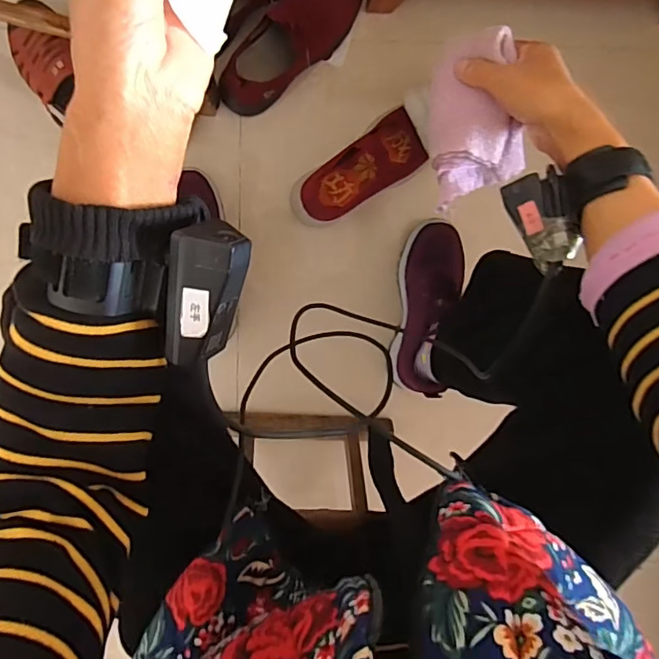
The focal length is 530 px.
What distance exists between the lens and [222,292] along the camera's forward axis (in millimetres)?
235

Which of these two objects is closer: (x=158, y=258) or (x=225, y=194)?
(x=158, y=258)

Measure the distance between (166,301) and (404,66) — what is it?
628 millimetres

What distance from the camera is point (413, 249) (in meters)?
0.737

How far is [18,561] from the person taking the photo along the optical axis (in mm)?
235

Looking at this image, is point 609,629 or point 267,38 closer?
point 609,629

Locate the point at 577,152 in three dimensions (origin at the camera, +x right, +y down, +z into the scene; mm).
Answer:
(171, -125, 371)

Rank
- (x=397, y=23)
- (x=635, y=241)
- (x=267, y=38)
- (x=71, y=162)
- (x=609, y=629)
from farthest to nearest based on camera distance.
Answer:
(x=397, y=23), (x=267, y=38), (x=609, y=629), (x=635, y=241), (x=71, y=162)

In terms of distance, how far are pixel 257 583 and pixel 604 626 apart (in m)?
0.230

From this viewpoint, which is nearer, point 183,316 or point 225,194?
point 183,316

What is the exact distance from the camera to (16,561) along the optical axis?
0.234 metres

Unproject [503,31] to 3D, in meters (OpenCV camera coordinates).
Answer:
(0.139, -0.239, 0.412)

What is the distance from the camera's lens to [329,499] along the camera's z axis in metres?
0.863

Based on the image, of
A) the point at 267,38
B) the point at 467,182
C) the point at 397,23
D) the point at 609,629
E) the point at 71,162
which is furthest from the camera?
the point at 397,23

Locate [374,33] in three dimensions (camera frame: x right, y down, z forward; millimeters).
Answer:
(61, -408, 692)

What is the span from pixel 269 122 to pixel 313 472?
53.7 cm

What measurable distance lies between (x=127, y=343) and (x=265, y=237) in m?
0.520

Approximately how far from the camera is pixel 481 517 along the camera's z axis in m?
0.316

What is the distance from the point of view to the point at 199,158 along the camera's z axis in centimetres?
68.4

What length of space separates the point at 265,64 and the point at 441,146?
31.6cm

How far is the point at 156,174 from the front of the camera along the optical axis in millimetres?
226

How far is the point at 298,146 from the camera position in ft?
2.400

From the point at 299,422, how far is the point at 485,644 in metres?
0.551
